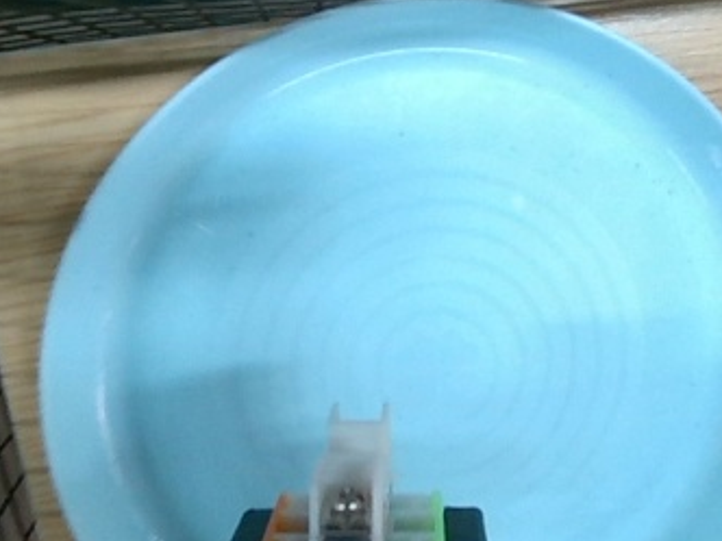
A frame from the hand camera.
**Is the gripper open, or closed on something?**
It looks closed on something small

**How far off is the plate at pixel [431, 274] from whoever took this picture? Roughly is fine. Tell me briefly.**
21 centimeters or so.

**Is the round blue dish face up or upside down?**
Face up

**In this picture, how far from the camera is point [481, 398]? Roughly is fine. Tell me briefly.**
It's 22 centimeters away.

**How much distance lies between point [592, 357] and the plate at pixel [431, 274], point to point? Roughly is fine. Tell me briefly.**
My estimate is 5 centimeters.

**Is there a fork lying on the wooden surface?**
No, no fork is visible

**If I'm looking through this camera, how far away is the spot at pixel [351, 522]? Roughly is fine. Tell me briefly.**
It's 13 centimeters away.

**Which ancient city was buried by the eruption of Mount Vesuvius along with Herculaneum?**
Pompeii

